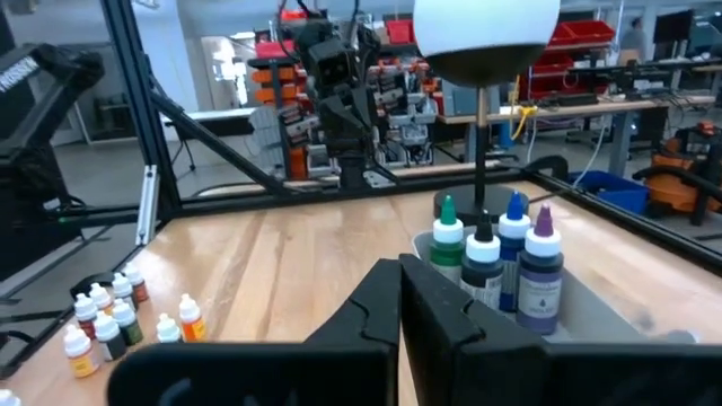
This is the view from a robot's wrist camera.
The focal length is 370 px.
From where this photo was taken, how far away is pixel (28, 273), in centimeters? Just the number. 232.1
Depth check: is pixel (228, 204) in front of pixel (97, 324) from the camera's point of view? no
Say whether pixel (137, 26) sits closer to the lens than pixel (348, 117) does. no
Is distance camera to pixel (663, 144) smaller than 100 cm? no
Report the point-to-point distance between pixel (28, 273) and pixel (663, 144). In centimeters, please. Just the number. 431.0
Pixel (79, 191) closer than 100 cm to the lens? no
